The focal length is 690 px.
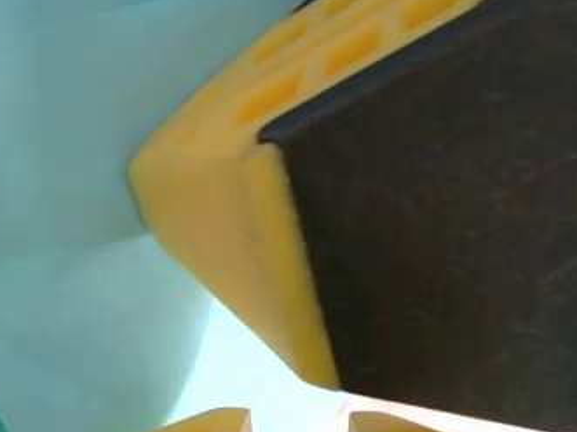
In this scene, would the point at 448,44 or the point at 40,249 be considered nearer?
the point at 448,44

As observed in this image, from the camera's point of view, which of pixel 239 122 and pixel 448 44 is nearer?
pixel 448 44

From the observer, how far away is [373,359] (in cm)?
8.2

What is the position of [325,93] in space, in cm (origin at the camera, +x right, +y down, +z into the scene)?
(0.4, -1.3, 7.2)

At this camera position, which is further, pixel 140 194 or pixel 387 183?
pixel 140 194

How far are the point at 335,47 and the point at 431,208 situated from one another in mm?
28

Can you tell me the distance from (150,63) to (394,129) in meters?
0.052

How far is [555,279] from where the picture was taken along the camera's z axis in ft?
0.236

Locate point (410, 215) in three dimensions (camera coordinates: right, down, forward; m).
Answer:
(0.013, 0.000, 0.071)

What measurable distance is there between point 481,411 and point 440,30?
45mm

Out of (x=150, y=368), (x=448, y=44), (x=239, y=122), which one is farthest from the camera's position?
(x=150, y=368)

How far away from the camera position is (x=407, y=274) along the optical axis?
0.245ft

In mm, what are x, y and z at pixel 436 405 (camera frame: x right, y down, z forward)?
(18, 23, 83)

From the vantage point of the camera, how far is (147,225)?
0.109 meters

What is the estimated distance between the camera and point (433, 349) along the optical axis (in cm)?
7.9

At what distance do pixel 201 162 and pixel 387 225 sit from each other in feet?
0.085

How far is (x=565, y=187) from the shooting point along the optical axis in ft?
0.217

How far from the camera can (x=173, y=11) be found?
0.351 ft

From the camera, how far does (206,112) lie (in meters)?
0.099

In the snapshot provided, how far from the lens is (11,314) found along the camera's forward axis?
0.096 metres

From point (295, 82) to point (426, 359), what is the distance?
1.47 inches

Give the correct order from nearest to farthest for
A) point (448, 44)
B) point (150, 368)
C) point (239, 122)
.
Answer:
point (448, 44) < point (239, 122) < point (150, 368)
